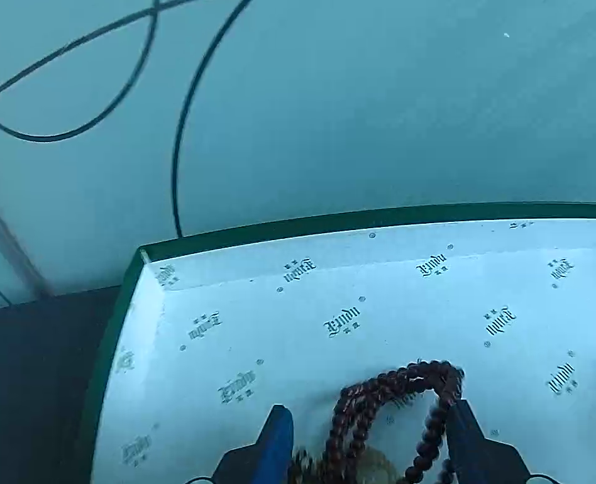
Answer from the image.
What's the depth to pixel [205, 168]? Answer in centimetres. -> 22.5
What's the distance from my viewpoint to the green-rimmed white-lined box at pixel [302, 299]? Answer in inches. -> 7.7
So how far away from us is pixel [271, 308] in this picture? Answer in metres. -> 0.195
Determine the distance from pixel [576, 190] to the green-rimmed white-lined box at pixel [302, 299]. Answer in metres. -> 0.200
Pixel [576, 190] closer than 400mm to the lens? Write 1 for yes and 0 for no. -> 1
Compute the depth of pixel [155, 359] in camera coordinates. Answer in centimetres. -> 18.4
